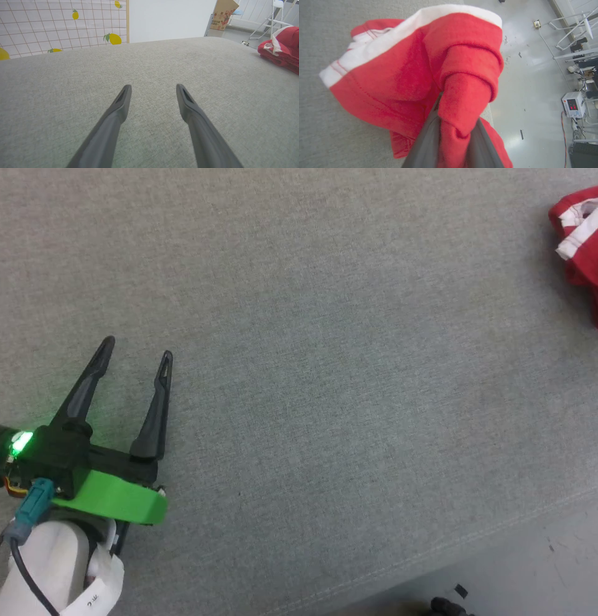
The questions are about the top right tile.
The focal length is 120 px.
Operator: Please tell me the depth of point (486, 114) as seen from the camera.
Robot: 241mm
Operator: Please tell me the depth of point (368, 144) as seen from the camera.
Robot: 105mm
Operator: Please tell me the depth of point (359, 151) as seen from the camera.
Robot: 100mm
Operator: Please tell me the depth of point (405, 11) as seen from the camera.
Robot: 158mm
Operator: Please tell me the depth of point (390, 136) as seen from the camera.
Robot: 115mm
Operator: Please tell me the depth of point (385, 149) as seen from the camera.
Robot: 111mm
